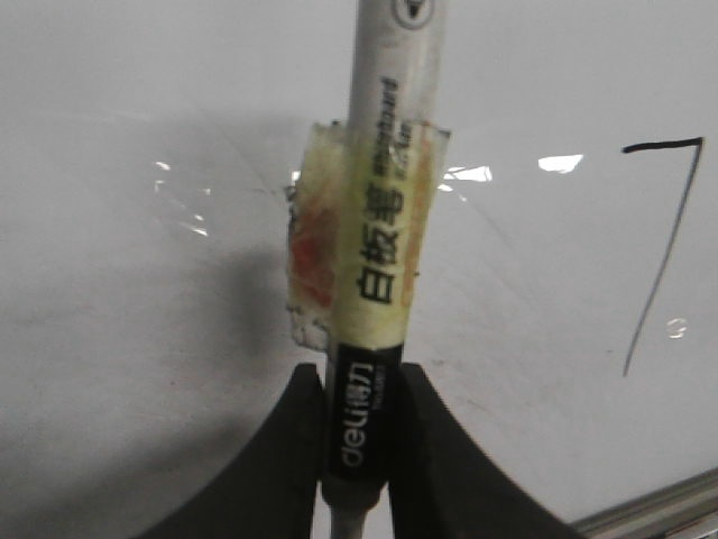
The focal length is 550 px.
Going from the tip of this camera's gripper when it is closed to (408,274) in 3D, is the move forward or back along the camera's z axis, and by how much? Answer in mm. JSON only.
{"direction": "back", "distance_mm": 25}

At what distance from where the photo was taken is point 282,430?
8.5 centimetres

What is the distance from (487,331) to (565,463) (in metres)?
0.068

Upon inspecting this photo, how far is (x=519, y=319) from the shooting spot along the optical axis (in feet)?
0.634

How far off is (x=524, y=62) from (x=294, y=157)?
0.080 meters

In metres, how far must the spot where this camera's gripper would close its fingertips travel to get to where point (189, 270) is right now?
0.063

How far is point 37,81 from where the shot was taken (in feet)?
0.425

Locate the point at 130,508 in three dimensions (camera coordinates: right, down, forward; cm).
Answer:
(-6.4, 7.3, 15.6)

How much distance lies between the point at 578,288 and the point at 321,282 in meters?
0.130

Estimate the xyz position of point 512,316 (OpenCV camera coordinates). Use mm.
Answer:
(53, 24, 192)

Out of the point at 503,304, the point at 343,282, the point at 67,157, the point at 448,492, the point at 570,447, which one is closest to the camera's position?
the point at 448,492

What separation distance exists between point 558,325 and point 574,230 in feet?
0.113

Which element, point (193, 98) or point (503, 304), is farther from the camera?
point (503, 304)

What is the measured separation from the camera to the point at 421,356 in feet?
0.599

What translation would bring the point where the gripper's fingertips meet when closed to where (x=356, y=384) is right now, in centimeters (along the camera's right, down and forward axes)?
(0.0, -1.0, -2.2)

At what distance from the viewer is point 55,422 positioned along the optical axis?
0.475ft

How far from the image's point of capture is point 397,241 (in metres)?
0.088

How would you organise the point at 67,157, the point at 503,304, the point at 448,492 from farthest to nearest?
the point at 503,304 > the point at 67,157 > the point at 448,492

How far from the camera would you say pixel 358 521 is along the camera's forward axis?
0.104m

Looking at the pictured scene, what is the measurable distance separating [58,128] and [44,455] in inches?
3.30

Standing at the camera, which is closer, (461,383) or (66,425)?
(66,425)

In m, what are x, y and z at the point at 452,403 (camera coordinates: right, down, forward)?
(0.032, 0.054, 0.190)

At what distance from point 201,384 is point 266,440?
0.268 feet

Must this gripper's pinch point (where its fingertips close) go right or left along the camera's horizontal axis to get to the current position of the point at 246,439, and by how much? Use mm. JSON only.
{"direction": "left", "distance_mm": 33}

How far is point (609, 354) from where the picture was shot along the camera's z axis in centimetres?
21.0

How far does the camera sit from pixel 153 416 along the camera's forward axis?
154mm

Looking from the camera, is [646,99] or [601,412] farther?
[601,412]
